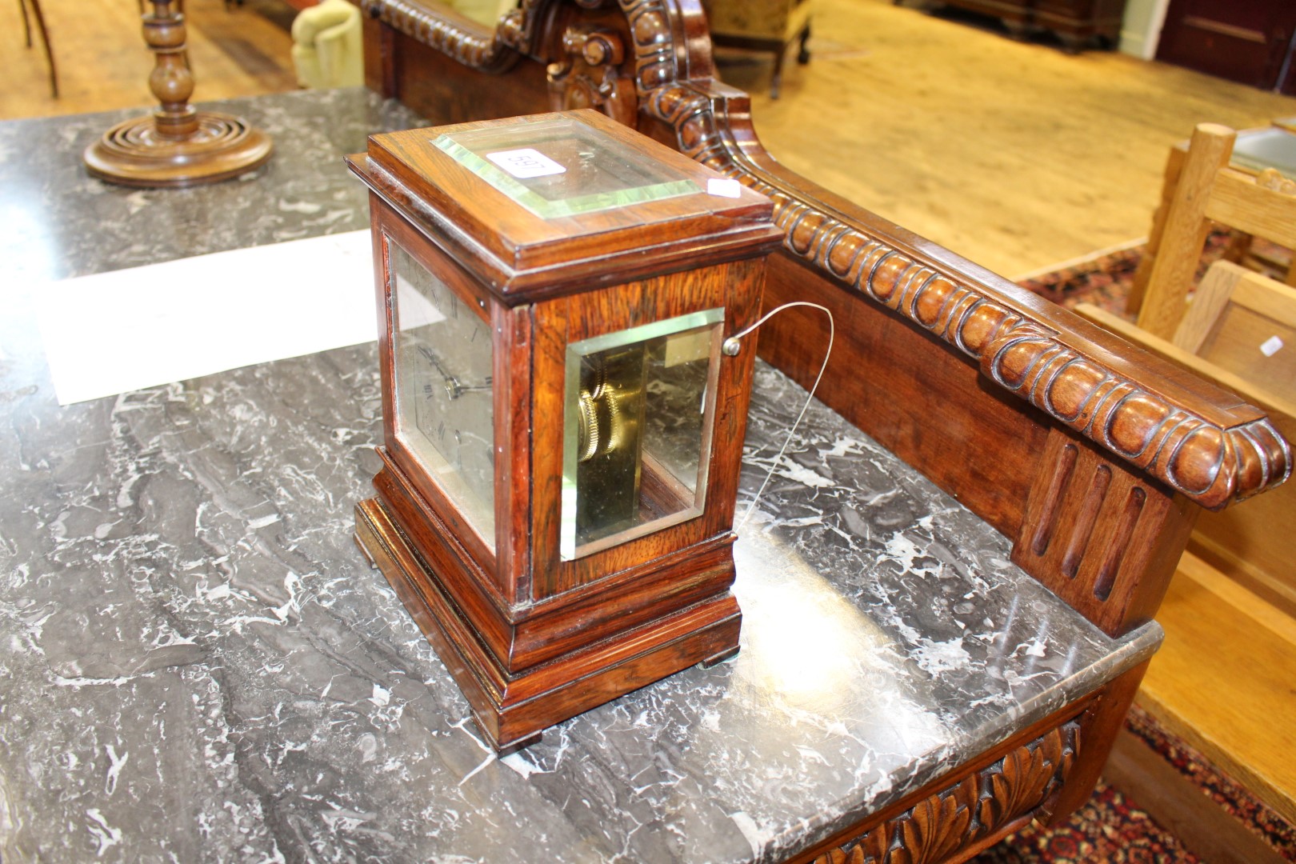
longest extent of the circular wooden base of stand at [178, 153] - 14 cm
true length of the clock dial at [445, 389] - 13 cm
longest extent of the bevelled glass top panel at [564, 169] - 10 cm
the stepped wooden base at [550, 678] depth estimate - 61 cm
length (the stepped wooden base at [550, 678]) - 16 cm
